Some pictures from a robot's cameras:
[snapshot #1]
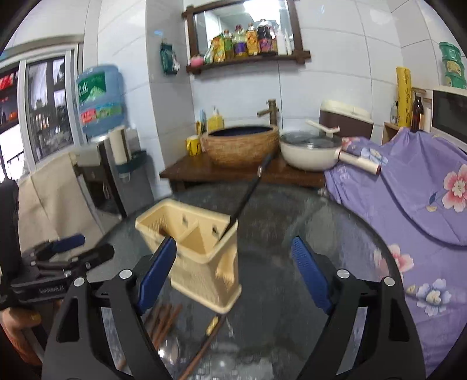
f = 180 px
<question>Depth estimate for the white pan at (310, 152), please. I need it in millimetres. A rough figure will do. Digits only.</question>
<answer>623</answer>
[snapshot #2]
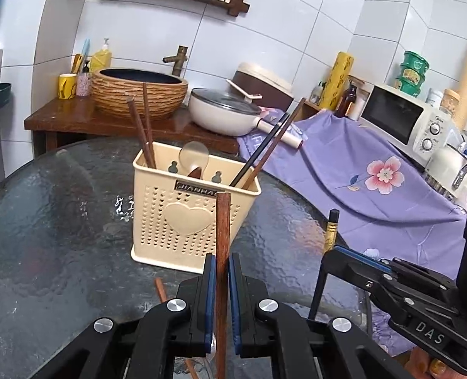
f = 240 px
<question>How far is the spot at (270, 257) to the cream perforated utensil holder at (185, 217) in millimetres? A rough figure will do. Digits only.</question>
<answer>208</answer>
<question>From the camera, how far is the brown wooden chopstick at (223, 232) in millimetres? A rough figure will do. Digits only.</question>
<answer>116</answer>
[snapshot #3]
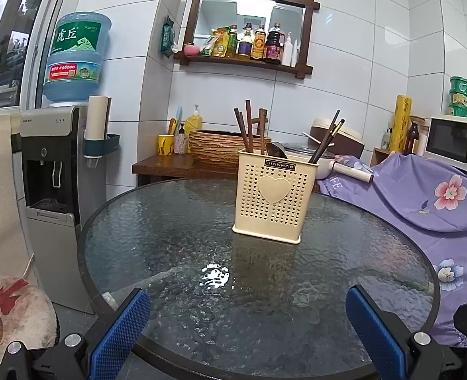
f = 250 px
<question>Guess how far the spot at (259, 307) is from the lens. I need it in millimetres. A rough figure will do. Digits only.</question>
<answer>275</answer>
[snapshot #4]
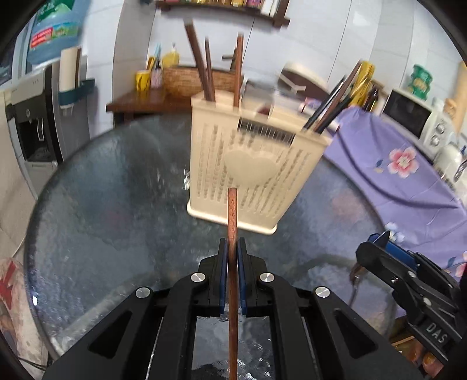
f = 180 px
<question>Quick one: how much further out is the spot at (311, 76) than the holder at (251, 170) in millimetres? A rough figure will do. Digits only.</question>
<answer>550</answer>
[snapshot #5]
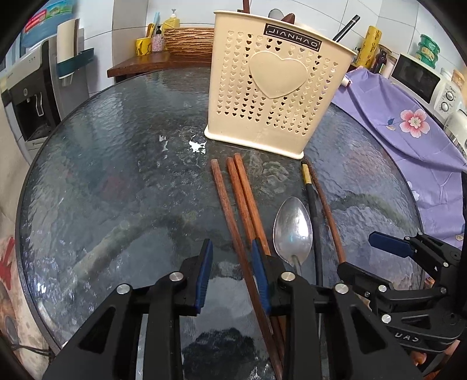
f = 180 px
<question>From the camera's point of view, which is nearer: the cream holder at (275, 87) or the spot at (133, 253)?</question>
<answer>spot at (133, 253)</answer>
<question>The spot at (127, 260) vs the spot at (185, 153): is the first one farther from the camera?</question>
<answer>no</answer>
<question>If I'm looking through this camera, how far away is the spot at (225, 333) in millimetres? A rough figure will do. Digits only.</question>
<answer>98</answer>
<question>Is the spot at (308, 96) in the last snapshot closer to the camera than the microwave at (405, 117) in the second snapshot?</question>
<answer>yes</answer>
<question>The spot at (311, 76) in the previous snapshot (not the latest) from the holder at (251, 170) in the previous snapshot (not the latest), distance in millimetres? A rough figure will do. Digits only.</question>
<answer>921</answer>
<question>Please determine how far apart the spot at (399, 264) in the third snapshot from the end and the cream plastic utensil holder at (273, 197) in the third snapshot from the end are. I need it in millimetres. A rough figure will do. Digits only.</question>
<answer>300</answer>
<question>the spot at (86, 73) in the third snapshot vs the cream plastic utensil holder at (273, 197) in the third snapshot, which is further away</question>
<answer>spot at (86, 73) in the third snapshot</answer>
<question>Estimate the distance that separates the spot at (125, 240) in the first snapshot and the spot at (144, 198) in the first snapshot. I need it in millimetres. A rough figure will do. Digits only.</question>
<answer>624</answer>
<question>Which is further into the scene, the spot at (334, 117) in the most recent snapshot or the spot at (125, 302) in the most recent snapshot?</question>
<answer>spot at (334, 117) in the most recent snapshot</answer>
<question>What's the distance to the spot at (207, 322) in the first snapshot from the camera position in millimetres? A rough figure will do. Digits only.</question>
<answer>235</answer>
